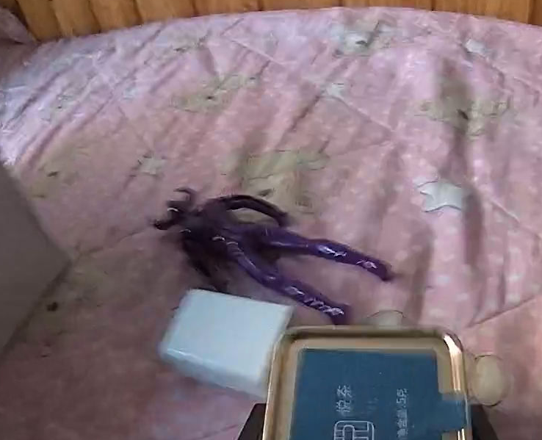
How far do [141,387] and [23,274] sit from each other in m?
0.093

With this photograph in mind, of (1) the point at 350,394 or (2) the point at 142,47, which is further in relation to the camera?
(2) the point at 142,47

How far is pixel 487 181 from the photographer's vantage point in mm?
207

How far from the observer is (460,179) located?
0.692ft

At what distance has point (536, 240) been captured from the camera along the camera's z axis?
0.174 m

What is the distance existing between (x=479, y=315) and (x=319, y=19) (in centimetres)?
32.8

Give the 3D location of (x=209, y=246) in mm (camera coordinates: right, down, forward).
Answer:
(-27, 11, 201)

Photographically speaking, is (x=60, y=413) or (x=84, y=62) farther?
(x=84, y=62)

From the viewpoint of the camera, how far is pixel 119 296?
0.671 feet

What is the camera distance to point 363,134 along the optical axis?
25.3 cm

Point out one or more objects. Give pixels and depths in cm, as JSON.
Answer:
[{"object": "pink quilt", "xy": [514, 184], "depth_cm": 20.2}]

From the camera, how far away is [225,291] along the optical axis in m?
0.189

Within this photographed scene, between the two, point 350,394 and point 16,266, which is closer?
point 350,394

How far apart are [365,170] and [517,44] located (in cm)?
20.8

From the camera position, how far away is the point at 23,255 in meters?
0.203

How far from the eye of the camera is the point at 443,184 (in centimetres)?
21.0

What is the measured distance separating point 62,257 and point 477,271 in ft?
0.672

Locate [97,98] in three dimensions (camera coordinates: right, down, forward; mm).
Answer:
(-162, -114, 387)
